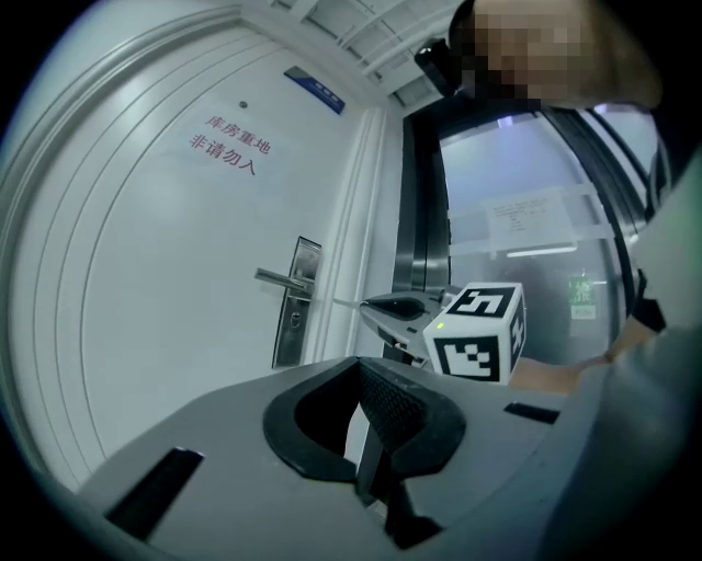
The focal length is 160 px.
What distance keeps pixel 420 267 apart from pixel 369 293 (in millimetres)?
263

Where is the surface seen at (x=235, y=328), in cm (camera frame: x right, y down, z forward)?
(-24.2, 10.3, 29.5)

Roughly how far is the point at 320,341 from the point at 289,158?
508mm

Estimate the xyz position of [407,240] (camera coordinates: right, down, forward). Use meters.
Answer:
(0.227, -0.158, 0.651)

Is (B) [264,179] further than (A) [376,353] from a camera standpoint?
No

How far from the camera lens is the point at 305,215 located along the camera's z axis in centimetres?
42.3

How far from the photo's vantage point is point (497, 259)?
0.49 m

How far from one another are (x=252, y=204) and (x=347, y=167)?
1.242ft

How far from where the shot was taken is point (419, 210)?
68.8 centimetres

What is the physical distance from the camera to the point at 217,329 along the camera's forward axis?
271 millimetres

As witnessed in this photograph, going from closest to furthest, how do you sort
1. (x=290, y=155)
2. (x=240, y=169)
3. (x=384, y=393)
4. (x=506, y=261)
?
(x=384, y=393) → (x=240, y=169) → (x=290, y=155) → (x=506, y=261)

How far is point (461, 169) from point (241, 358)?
3.837ft

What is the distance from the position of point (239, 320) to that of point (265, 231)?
8.14 inches

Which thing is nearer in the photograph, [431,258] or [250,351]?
[250,351]

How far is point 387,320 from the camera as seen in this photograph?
0.20 meters

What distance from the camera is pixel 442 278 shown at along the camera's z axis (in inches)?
24.04

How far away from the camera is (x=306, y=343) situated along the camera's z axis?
389 millimetres

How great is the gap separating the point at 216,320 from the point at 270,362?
5.95 inches

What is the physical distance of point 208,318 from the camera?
0.856 feet

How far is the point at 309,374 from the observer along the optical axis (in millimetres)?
80

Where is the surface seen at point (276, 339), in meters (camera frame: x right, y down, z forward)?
(-0.174, 0.139, 0.351)

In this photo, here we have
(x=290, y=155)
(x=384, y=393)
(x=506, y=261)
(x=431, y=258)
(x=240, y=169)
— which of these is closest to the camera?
(x=384, y=393)

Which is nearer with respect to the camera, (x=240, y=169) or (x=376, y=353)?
(x=240, y=169)
